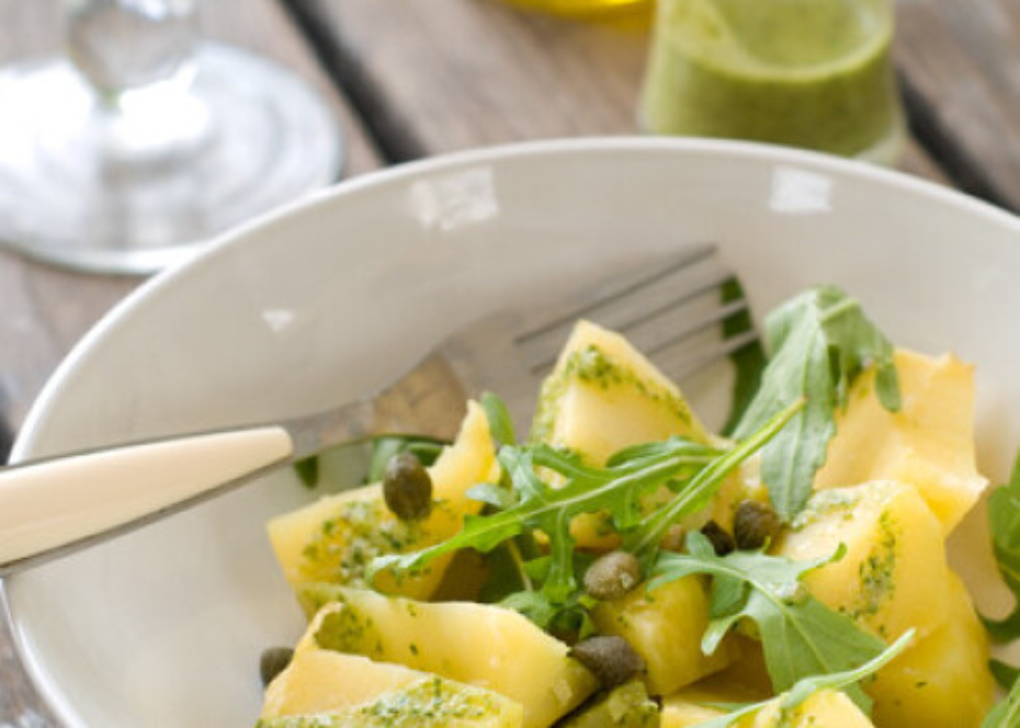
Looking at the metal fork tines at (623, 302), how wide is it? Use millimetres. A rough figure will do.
22
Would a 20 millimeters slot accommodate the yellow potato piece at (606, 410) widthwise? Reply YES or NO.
NO
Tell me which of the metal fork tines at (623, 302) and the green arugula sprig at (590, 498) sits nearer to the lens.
green arugula sprig
